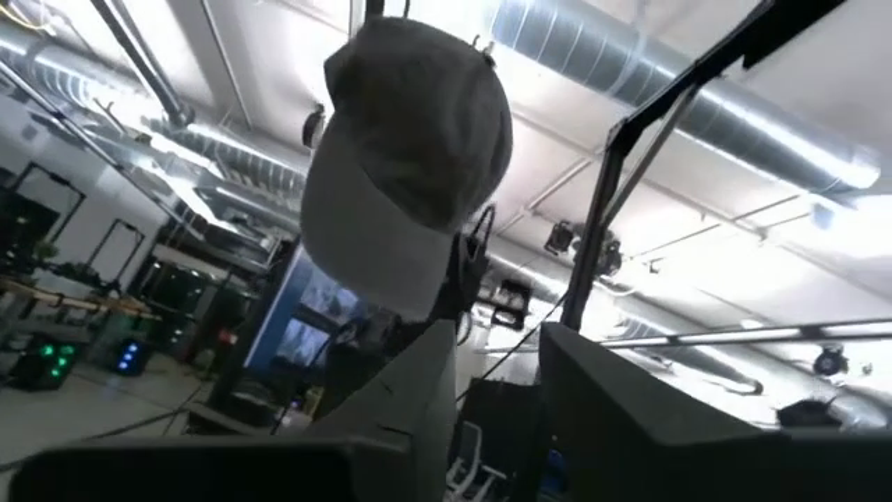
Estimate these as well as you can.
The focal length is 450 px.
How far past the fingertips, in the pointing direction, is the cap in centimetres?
Approx. 24.3 cm.
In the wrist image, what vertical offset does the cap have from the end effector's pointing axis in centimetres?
Up: 1.3 cm.
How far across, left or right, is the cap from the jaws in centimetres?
Left: 3.8 cm.
